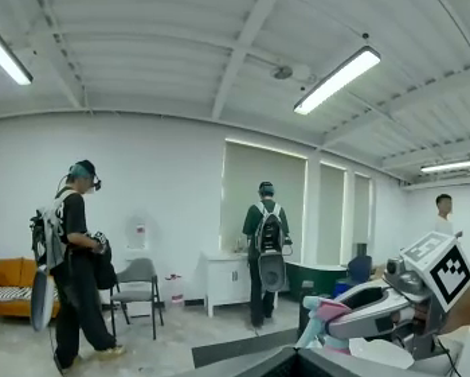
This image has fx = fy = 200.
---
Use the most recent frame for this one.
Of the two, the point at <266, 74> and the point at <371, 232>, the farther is the point at <371, 232>.
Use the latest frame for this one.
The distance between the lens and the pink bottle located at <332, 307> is 0.6 ft.
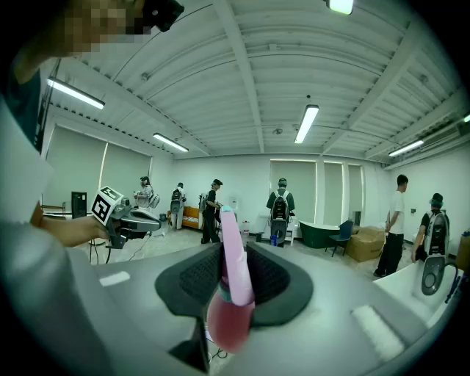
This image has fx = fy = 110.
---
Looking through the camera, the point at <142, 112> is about 5.1 ft away.
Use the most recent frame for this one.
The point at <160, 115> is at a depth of 6.3 ft.
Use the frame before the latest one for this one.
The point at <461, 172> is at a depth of 9.3 ft.
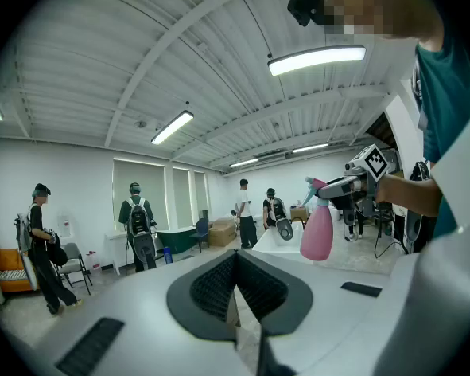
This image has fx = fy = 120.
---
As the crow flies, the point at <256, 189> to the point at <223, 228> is 8.9 ft.
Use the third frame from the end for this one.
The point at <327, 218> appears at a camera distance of 12.6 ft.
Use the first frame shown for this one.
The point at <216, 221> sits 10.6 ft from the camera.
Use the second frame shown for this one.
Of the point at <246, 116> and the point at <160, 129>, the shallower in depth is the point at <246, 116>.
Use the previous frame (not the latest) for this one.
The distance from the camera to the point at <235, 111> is 6.4 ft.
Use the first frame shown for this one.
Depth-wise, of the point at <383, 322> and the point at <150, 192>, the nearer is the point at <383, 322>.
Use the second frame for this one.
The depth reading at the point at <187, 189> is 14.7 ft.
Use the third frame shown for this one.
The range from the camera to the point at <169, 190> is 12.2 ft.
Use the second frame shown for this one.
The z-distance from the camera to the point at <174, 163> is 15.8 ft.
